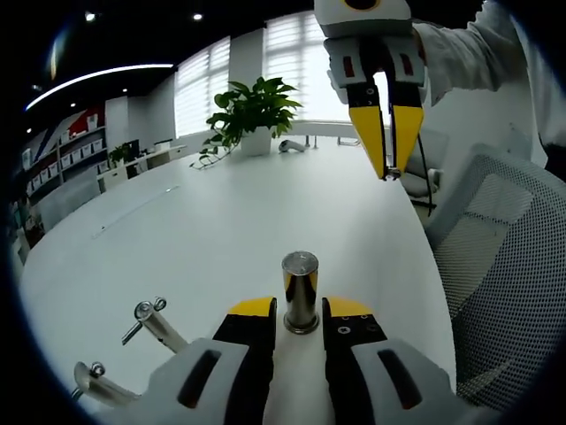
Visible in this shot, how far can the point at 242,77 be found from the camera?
213.9 cm

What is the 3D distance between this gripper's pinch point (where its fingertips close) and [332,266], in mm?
72

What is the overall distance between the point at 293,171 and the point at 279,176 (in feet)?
0.201

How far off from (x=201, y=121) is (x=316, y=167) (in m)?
3.323

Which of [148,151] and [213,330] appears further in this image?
[148,151]

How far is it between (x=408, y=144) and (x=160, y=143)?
3845mm

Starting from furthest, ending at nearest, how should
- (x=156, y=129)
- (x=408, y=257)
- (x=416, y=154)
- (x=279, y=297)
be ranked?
(x=156, y=129)
(x=416, y=154)
(x=408, y=257)
(x=279, y=297)

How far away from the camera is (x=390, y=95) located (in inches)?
3.65

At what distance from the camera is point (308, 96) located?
2.016 m

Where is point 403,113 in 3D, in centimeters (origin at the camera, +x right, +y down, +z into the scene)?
(6.6, -6.2, 8.9)

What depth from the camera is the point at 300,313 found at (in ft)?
0.348

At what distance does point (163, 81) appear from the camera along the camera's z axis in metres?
2.691

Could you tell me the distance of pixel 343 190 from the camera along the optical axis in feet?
1.192

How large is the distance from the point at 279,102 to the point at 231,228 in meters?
0.608

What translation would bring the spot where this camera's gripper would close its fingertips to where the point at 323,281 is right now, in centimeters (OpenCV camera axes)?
(2.1, 0.2, 4.7)

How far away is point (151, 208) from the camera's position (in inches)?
12.63

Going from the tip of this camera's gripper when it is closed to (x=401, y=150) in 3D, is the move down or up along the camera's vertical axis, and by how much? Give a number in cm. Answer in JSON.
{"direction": "up", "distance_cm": 9.6}

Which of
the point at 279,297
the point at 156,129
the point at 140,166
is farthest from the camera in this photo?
the point at 156,129

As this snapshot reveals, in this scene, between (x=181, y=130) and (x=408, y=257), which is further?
(x=181, y=130)

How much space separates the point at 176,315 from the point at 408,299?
20.4 cm

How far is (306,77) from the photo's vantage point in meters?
1.901

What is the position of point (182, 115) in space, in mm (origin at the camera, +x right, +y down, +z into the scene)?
(-2353, -2051, 2903)

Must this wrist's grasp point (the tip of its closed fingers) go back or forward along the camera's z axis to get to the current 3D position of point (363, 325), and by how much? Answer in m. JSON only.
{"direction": "back", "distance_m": 0.046}

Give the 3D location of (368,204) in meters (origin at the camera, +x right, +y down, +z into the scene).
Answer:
(0.122, -0.018, 0.303)

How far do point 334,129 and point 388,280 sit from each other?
2.235 meters

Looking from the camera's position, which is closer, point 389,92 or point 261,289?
point 389,92

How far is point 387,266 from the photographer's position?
17.2 cm
